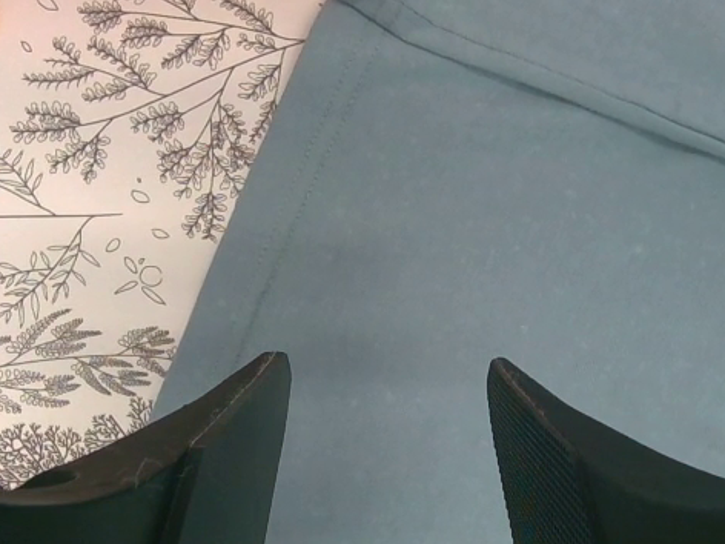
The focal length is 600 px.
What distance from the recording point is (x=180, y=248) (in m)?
0.225

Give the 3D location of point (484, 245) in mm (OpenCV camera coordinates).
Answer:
(45, -10, 223)

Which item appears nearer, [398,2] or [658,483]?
[658,483]

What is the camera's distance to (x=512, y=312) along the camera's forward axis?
22.4 centimetres

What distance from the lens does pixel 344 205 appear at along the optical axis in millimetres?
223

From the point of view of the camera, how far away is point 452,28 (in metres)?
0.221

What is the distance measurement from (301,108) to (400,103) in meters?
0.036

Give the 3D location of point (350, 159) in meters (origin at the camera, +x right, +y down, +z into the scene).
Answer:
(-0.004, -0.041, 0.222)

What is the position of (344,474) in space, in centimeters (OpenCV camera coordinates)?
(-0.7, 7.7, 22.7)

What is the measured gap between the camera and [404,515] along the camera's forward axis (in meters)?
0.227

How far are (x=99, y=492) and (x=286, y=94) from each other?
17.7cm

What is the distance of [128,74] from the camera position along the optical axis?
0.733ft

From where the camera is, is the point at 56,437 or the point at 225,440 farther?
the point at 56,437

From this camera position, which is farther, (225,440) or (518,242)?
(518,242)

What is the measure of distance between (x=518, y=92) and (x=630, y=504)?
187 mm

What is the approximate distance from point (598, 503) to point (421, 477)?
0.167m

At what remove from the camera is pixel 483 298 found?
0.224 m

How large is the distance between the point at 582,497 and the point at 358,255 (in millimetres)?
157

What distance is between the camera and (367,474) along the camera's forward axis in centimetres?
22.7

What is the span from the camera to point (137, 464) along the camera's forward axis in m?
0.082

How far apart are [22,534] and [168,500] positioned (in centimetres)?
3.0

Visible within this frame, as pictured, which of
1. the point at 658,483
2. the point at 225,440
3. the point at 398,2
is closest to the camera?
the point at 658,483

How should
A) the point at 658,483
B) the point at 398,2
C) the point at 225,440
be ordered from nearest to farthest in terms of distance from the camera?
the point at 658,483
the point at 225,440
the point at 398,2
